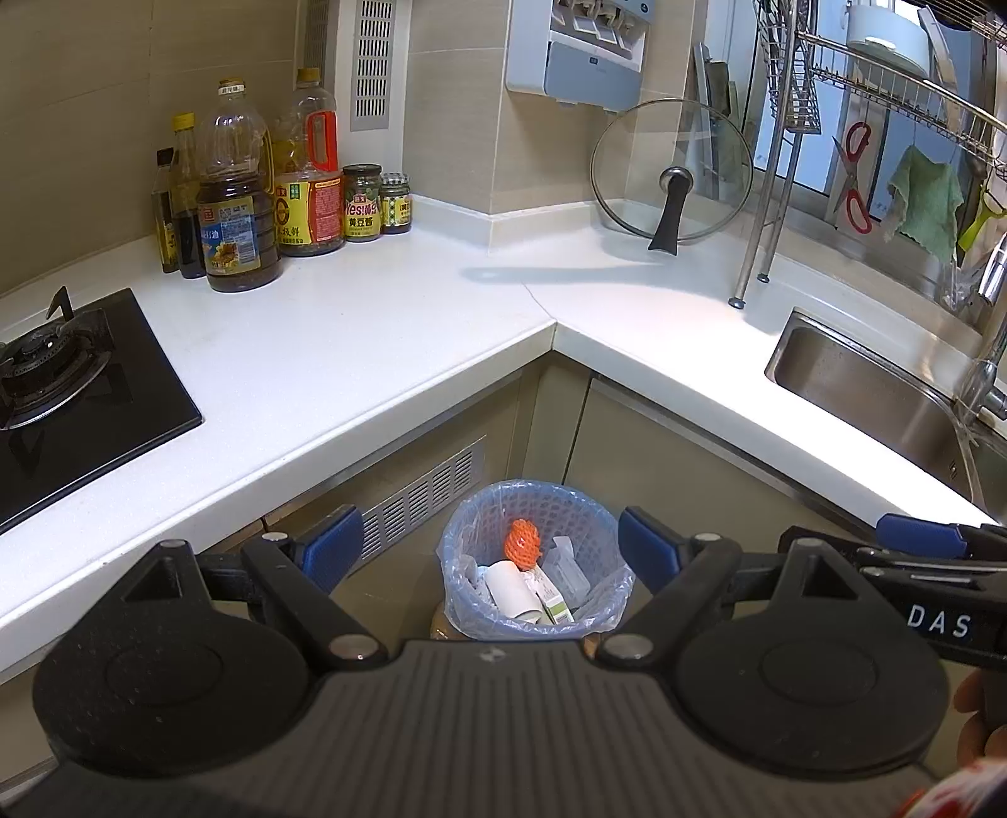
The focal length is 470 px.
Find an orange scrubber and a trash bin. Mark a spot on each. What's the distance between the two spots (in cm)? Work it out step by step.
Orange scrubber: at (522, 540), depth ≈ 65.8 cm
Trash bin: at (477, 529), depth ≈ 62.2 cm
Gap across the image ≈ 7.0 cm
Depth gap = 65.8 − 62.2 = 3.6 cm
Distance = √(gap across the image² + depth gap²) = √(7.0² + 3.6²) = 7.9 cm
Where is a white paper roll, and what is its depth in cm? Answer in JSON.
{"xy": [505, 583], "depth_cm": 61.1}
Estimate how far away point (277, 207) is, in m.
0.619
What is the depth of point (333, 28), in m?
0.548
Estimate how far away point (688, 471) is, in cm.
51.5
